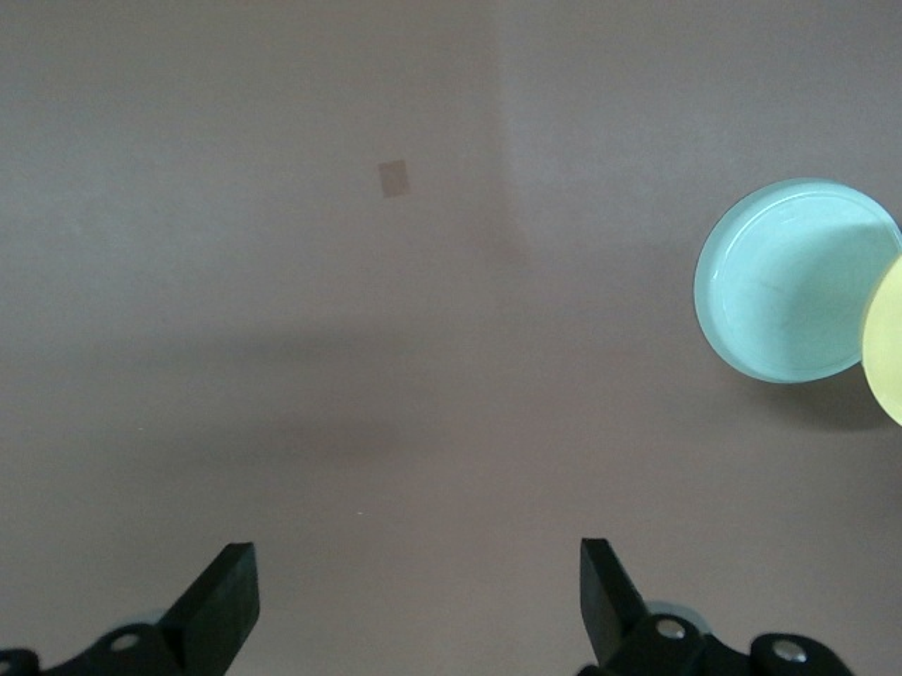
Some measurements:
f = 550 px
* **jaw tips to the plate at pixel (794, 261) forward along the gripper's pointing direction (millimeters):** 304
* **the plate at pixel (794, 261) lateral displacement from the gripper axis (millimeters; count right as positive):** 296
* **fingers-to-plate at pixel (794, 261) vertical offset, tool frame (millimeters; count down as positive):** -106
